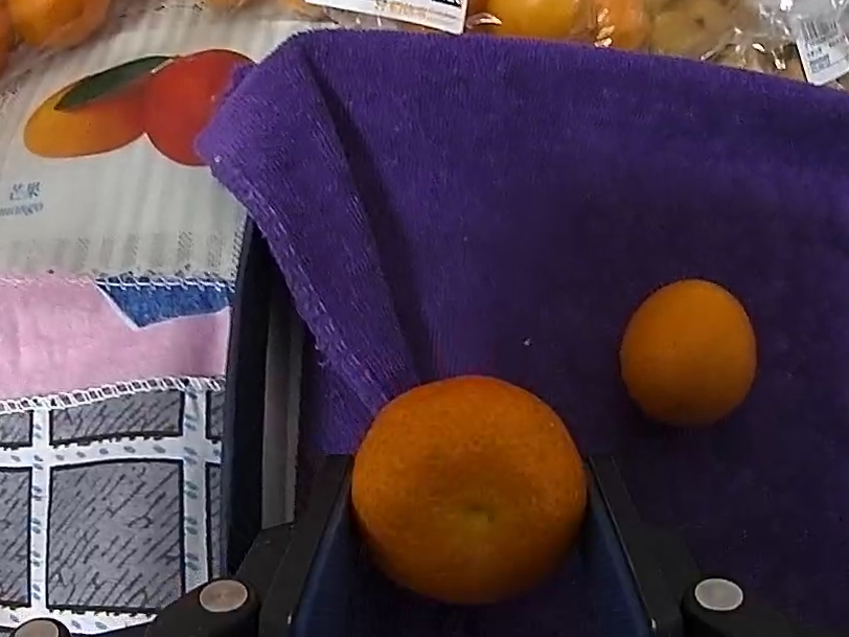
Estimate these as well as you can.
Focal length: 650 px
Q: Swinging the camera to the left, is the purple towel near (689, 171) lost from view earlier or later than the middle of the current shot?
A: earlier
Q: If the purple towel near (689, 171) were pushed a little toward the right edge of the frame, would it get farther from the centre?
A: yes
